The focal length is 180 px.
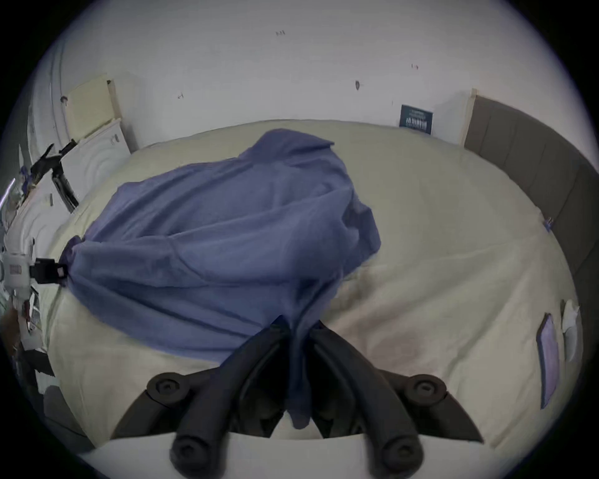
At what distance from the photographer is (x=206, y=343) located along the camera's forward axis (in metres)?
0.144

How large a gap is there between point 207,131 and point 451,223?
1.079 meters

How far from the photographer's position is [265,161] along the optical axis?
0.294 meters

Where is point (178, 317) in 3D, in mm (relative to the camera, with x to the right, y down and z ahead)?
(-136, 87, 156)

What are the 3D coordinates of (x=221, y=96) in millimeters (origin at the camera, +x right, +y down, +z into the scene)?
(-412, -755, 674)

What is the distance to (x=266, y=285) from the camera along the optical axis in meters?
0.157

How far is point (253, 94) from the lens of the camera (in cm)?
66.4

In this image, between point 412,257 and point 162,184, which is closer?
point 412,257

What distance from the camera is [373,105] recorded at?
2.039ft

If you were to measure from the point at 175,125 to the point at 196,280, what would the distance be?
120.8cm

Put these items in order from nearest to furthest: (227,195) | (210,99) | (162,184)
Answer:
(227,195) → (162,184) → (210,99)

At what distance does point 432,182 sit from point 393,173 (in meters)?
0.082

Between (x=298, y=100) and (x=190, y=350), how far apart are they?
947 millimetres

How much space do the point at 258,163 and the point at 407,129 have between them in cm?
76.8

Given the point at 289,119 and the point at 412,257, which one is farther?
the point at 289,119

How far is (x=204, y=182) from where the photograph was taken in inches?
10.14

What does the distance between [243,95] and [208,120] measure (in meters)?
0.266

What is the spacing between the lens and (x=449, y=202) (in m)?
0.222

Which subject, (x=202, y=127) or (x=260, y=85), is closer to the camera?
(x=260, y=85)

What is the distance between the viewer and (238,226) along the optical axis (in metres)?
0.188

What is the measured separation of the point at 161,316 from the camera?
15.7cm

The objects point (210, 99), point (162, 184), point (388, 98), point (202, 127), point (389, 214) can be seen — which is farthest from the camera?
point (202, 127)

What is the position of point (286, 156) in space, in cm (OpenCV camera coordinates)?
(-2.4, -15.3, 30.1)
